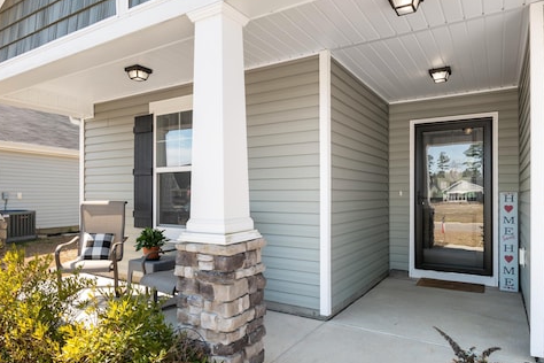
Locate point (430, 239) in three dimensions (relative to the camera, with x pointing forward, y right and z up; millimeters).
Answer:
(5257, 2255, -828)

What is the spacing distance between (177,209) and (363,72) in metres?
2.82

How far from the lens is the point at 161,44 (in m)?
2.99

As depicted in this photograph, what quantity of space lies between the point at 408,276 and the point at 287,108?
3.12 metres

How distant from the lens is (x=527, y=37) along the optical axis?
3164 millimetres

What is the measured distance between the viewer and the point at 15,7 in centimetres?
392

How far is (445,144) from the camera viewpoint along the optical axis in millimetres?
5225

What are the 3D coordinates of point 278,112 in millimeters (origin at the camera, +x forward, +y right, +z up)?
(3925, 64, 735)

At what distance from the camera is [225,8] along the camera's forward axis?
235cm

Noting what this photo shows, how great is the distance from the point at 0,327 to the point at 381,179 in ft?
14.7

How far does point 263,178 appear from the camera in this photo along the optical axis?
13.2 feet

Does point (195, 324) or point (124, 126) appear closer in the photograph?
point (195, 324)

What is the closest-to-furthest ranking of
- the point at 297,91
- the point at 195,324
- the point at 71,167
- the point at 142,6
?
the point at 195,324 < the point at 142,6 < the point at 297,91 < the point at 71,167

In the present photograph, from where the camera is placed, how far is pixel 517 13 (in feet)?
9.55

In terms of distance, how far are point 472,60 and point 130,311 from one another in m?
3.91

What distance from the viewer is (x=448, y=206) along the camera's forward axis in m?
5.17

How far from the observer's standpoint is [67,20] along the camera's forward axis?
130 inches

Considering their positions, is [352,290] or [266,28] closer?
[266,28]

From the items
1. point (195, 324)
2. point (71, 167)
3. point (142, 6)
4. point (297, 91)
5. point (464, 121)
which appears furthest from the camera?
point (71, 167)

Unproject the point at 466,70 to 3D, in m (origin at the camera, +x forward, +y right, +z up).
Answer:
(4.16, 2.14, 1.22)

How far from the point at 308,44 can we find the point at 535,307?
284cm

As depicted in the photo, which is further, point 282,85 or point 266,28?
point 282,85

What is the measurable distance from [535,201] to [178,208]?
147 inches
